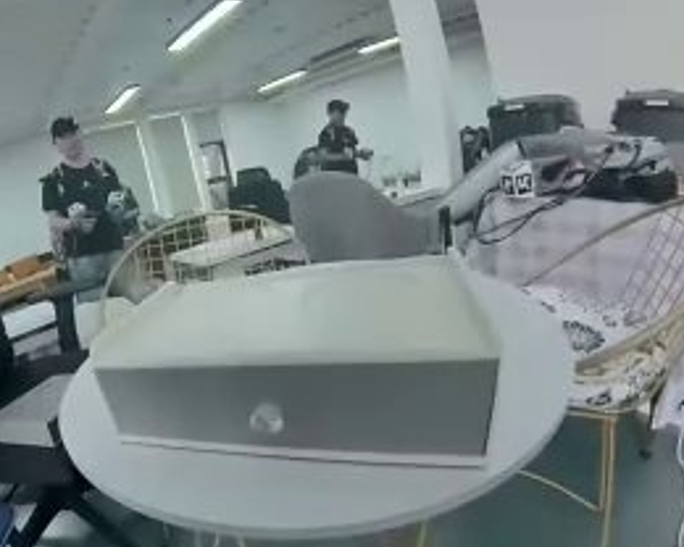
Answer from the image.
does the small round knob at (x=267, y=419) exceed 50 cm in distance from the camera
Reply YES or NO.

NO

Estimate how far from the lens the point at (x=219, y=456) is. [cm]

23.0 cm

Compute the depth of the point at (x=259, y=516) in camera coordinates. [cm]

18.1 cm

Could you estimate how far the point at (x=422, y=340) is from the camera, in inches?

8.3 in

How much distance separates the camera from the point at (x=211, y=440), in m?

0.229 m

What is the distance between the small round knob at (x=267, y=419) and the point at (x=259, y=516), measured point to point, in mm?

54 mm

